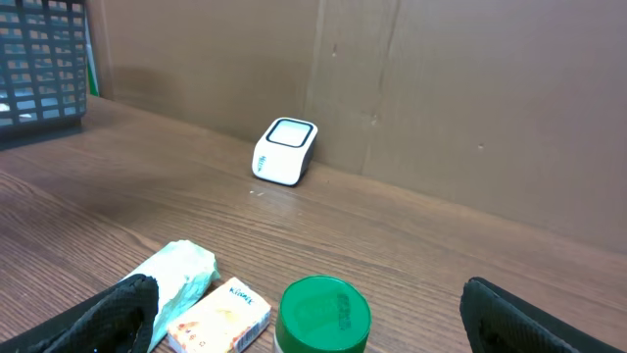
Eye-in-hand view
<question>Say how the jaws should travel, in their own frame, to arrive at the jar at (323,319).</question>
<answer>The TCP reaches the jar at (323,319) after a tool-frame translation of 0.8 centimetres right, 10.6 centimetres down and 8.3 centimetres forward.</answer>
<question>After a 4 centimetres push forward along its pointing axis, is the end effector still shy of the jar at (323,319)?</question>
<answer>Yes</answer>
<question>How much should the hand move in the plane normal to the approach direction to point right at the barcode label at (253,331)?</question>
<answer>The gripper should go 5.1 centimetres left and 16.8 centimetres down.</answer>
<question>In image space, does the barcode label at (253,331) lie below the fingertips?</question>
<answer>Yes.</answer>
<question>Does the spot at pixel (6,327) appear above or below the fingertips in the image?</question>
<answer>The spot at pixel (6,327) appears below the fingertips in the image.</answer>
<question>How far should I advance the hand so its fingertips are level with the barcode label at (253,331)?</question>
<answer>Estimated 12.3 centimetres.</answer>
